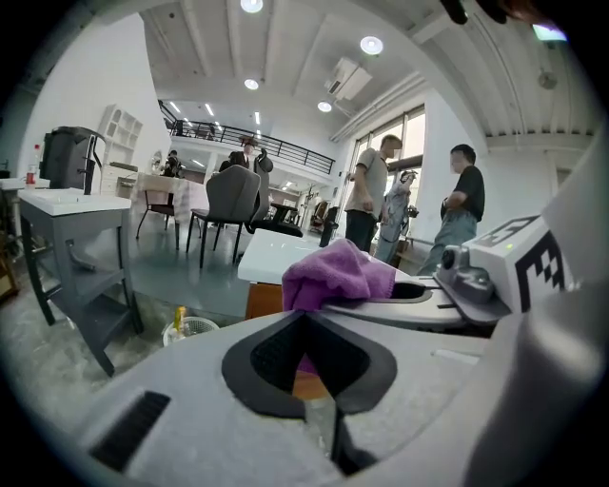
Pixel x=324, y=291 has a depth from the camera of 4.2 in.
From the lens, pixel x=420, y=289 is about 4.2 in away.
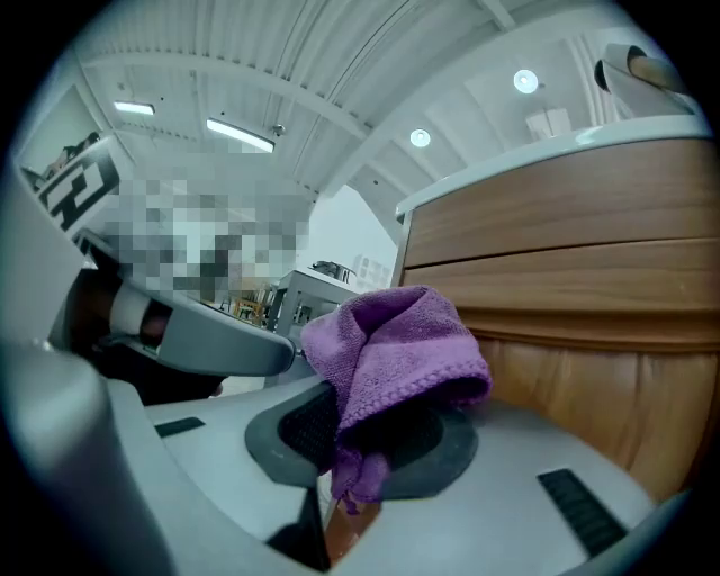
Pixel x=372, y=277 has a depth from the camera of 168.6 in.
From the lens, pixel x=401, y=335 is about 3.6 in away.
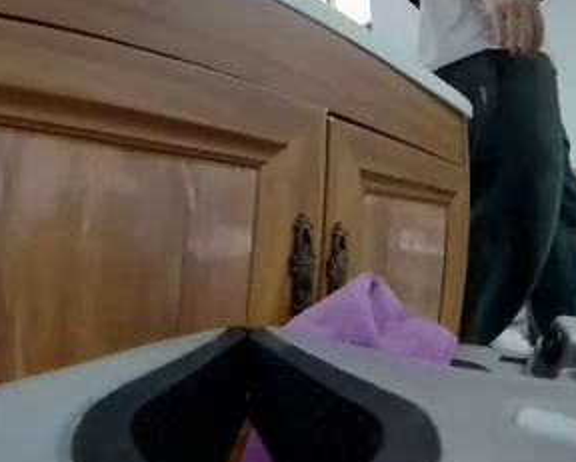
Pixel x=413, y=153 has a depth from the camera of 11.6 in.
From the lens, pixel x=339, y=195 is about 8.9 in away.
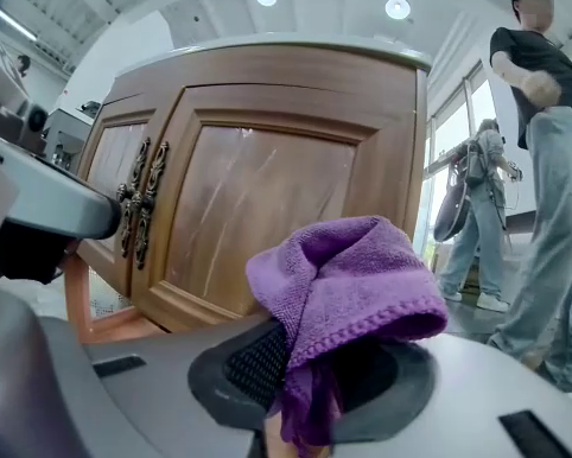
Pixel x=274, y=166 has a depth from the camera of 6.3 in.
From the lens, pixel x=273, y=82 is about 6.3 in away.
